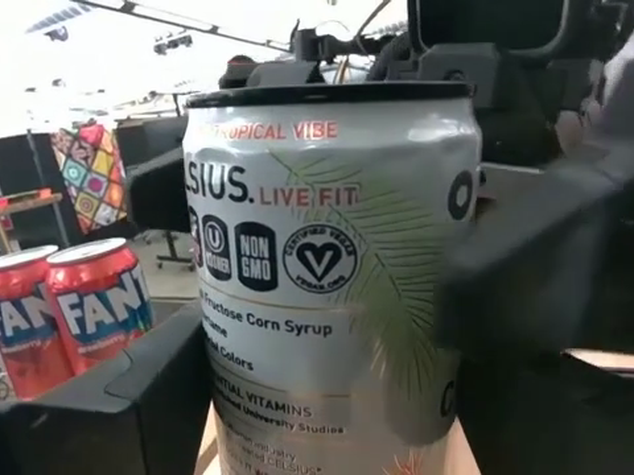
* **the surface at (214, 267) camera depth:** 7.3 cm
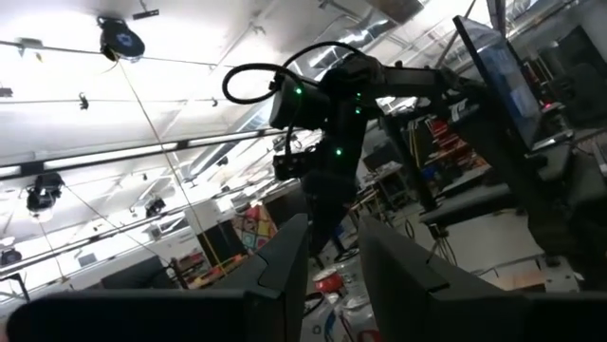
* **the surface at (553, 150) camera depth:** 101.1 cm
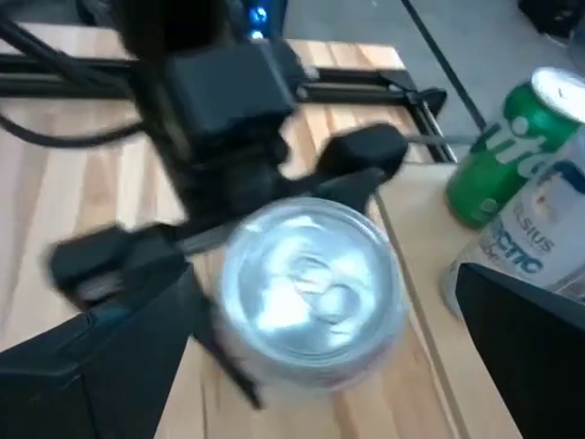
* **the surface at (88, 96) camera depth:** 56.1 cm
